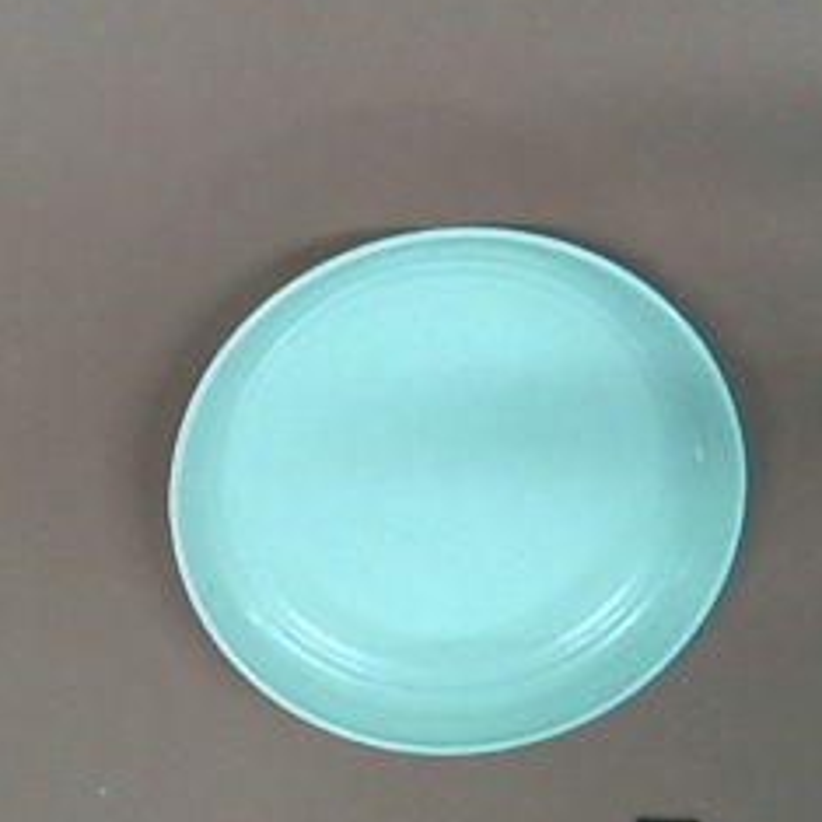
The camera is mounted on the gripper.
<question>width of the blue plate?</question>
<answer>Approximately 19.6 centimetres</answer>
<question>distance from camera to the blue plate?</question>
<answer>Approximately 48.6 centimetres</answer>
